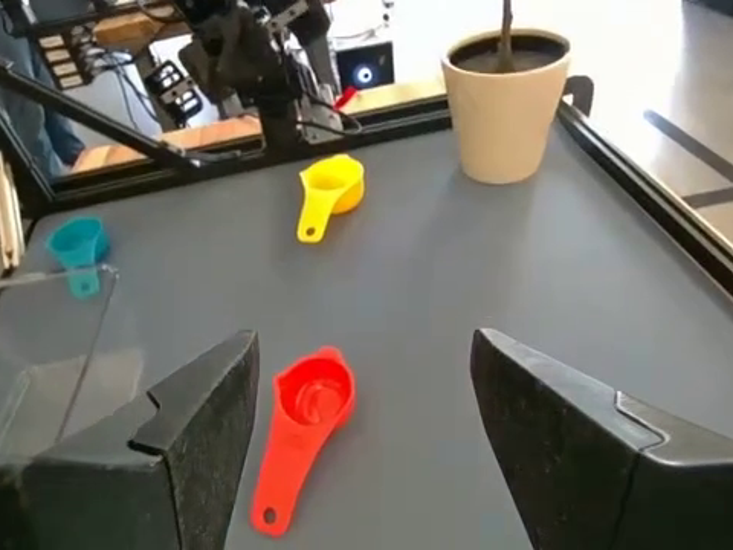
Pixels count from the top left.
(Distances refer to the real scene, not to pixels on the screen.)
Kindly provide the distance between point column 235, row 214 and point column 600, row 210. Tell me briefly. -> Approximately 43 centimetres.
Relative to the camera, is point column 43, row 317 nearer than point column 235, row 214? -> yep
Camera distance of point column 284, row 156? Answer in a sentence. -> Point column 284, row 156 sits about 70 centimetres away.
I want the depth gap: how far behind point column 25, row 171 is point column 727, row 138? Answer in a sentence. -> That's about 126 centimetres.
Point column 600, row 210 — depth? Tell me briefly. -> 54 centimetres from the camera.
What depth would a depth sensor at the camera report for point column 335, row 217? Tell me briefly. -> Somewhere near 59 centimetres.
